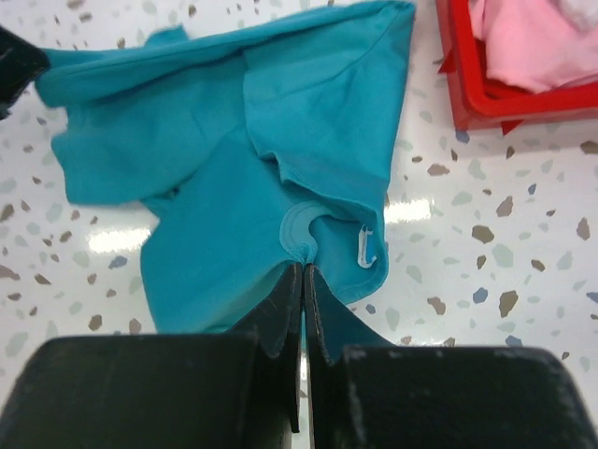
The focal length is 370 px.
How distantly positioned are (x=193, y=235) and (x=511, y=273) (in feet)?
0.944

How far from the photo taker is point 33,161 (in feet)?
1.219

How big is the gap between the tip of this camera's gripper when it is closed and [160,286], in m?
0.182

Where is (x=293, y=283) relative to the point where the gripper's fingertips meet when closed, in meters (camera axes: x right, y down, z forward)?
(-0.003, -0.001, -0.031)

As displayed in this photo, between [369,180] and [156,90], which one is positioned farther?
[156,90]

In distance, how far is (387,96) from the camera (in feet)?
1.127

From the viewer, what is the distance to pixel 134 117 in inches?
13.92

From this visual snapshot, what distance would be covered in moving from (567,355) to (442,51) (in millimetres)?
312

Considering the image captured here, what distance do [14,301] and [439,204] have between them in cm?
42.4

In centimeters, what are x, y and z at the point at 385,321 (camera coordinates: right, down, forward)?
(7.3, 8.4, 33.9)

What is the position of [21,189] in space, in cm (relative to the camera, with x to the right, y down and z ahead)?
(-29.0, -4.1, 36.9)

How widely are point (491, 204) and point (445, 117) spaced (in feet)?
0.313

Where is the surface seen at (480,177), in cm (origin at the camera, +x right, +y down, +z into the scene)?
(16.7, -5.1, 35.1)

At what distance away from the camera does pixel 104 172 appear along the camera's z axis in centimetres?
35.1

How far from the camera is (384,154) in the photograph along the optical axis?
1.108 ft

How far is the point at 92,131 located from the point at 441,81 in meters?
0.345

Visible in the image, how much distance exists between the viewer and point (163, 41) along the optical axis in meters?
0.375

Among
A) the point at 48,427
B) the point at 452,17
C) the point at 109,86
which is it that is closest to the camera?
the point at 48,427

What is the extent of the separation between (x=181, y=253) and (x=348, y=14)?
0.271 meters

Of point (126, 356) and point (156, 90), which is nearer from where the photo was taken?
point (126, 356)

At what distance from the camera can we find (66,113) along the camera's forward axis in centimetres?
37.4

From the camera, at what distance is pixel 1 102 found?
22.3 cm

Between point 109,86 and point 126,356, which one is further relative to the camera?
point 109,86

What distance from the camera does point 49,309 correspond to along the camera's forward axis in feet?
1.159

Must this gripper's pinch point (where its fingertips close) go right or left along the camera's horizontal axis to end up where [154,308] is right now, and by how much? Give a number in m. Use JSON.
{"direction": "left", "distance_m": 0.116}

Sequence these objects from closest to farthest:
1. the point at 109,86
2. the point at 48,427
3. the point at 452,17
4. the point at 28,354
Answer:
the point at 48,427
the point at 452,17
the point at 109,86
the point at 28,354

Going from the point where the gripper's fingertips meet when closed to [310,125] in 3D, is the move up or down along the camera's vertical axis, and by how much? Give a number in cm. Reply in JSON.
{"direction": "up", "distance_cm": 11.6}
